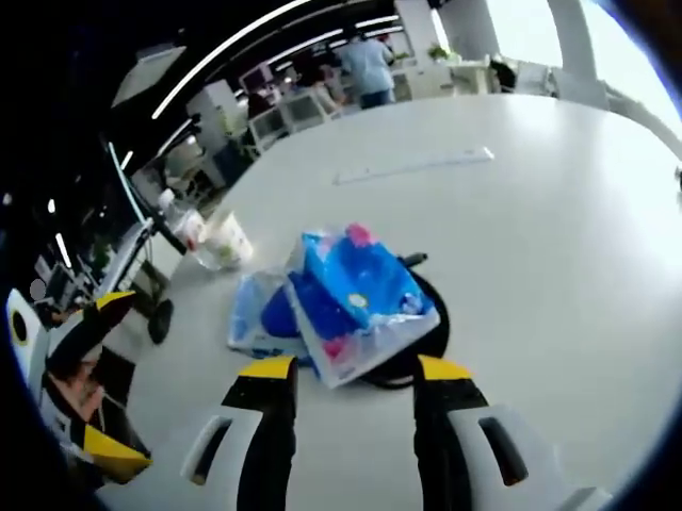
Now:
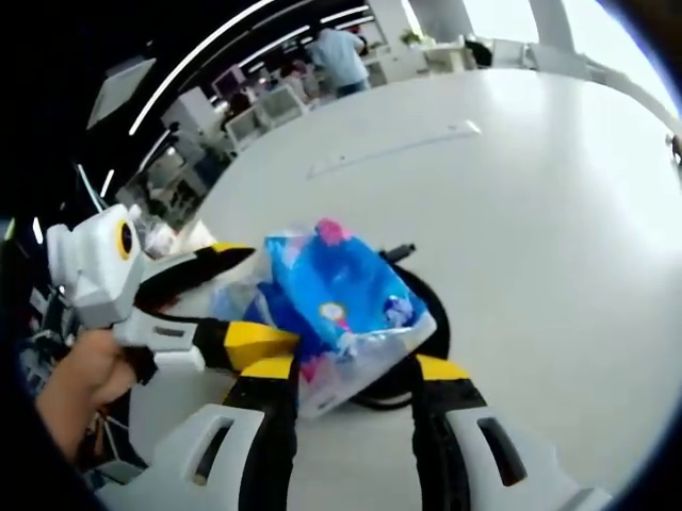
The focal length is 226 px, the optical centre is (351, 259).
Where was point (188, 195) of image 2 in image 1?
[204, 185]
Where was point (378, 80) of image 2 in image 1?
[403, 91]
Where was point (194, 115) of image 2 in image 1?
[218, 107]
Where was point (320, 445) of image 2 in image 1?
[329, 420]
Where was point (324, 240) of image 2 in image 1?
[352, 241]
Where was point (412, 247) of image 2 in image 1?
[425, 256]
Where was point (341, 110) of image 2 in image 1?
[365, 121]
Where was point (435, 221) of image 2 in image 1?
[446, 236]
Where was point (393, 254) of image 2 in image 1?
[409, 260]
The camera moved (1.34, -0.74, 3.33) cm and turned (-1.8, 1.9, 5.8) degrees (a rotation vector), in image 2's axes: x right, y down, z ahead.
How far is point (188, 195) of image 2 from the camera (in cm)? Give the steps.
Match in image 1: (204, 185)
Lens distortion: too large to triangulate
Estimated depth ≈ 322.8 cm
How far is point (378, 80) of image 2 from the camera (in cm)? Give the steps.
Match in image 1: (403, 91)
Lens distortion: too large to triangulate
Estimated depth ≈ 223.9 cm
